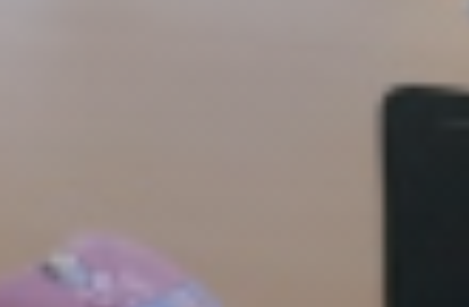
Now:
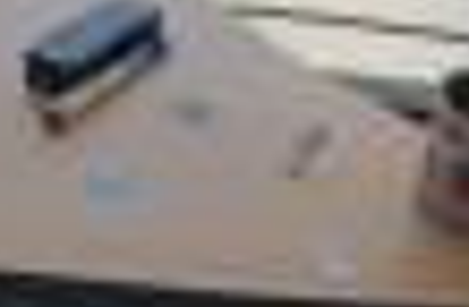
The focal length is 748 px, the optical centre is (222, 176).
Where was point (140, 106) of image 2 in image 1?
out of view
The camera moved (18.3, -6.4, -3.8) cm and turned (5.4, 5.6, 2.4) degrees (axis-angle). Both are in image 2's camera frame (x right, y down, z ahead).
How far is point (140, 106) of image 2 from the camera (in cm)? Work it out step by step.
In image 1: out of view, so can't triangulate
Depth by eye ≈ 53.8 cm
